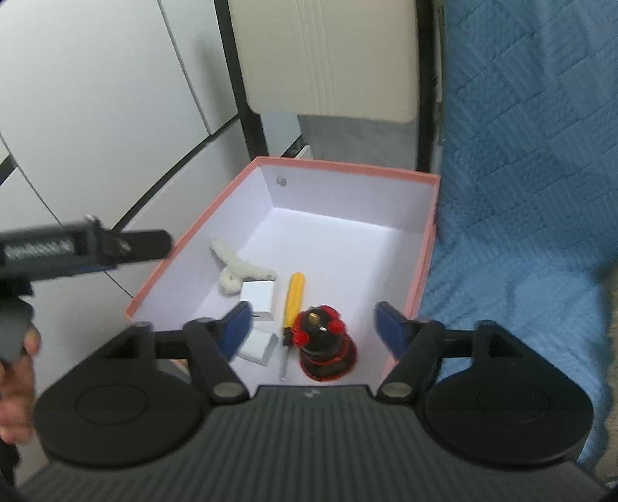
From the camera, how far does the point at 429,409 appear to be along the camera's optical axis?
0.046 meters

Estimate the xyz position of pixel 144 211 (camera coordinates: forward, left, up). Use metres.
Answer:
(0.468, 0.327, 0.051)

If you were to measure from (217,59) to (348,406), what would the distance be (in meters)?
0.674

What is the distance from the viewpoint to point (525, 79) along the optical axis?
22.7 cm

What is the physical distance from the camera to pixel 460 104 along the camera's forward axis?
0.290 meters

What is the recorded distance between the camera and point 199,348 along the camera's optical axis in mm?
71

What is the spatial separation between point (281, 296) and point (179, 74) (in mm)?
472

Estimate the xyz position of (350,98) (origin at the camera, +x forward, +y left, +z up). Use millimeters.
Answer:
(378, -53, 206)

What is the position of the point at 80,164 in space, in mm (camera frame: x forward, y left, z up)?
(330, 383, 120)

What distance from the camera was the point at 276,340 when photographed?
352 mm

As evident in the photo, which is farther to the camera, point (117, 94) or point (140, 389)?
point (117, 94)

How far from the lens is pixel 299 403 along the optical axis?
0.167ft

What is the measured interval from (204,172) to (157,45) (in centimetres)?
30.7

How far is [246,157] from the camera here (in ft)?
2.315

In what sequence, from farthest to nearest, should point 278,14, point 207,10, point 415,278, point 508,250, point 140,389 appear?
point 207,10 → point 508,250 → point 278,14 → point 415,278 → point 140,389

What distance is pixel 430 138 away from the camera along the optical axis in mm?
346

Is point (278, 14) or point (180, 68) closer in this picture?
point (278, 14)

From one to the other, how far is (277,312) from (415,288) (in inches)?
8.47

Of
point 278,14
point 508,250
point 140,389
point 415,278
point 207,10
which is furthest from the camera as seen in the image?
point 207,10

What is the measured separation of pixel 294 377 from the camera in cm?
32.0

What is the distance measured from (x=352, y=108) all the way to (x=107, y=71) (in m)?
0.423

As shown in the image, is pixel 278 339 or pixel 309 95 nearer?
pixel 278 339

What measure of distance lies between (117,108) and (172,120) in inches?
4.99
